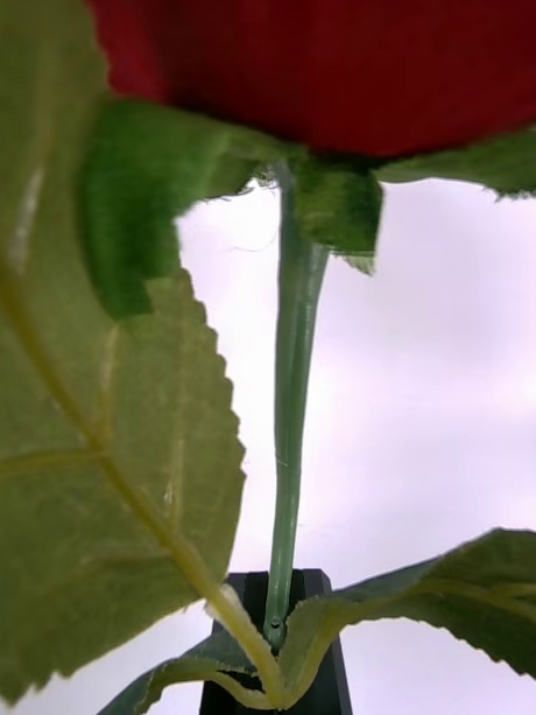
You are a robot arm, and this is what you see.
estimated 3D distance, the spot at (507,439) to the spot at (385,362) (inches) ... 3
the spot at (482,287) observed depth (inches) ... 8
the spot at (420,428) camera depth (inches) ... 8
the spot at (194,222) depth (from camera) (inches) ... 7
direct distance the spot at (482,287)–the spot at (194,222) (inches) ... 5
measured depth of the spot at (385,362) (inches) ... 8
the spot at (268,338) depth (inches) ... 7
